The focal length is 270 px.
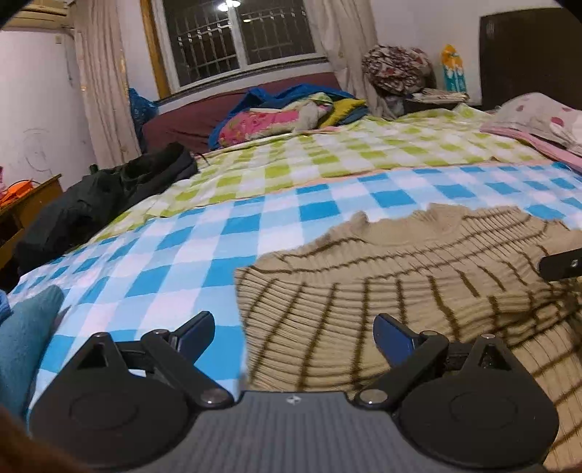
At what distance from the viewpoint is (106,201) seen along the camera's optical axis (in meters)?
0.581

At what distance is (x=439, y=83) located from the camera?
1.505 m

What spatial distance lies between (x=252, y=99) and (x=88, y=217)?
57.93 inches

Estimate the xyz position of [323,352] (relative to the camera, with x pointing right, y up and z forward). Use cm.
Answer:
(1.8, -5.8, 15.0)

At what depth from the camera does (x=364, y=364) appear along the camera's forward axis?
0.442 feet

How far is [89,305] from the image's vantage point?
0.276m

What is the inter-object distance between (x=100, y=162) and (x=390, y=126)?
6.805 feet

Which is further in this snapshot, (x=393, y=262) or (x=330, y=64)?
(x=330, y=64)

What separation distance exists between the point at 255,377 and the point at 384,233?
0.203m

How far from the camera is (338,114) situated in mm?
1512

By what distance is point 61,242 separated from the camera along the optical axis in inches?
20.12

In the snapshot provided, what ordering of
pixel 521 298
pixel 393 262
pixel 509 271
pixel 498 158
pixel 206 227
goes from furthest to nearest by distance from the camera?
pixel 498 158, pixel 206 227, pixel 393 262, pixel 509 271, pixel 521 298

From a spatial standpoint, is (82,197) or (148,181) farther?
(148,181)

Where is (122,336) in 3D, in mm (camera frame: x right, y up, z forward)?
(-166, -81, 216)

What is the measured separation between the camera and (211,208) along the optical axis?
46.6cm

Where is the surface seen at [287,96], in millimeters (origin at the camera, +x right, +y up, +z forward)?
(-39, 1072, 1645)

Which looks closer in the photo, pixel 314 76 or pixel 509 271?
pixel 509 271

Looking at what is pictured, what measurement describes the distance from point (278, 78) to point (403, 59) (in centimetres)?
95.4

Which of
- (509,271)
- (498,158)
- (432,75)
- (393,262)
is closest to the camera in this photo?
(509,271)

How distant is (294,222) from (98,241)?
0.474 m

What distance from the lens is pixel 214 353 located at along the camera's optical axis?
0.190 metres

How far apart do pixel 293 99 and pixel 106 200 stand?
4.780 feet

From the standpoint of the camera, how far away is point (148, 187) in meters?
0.704
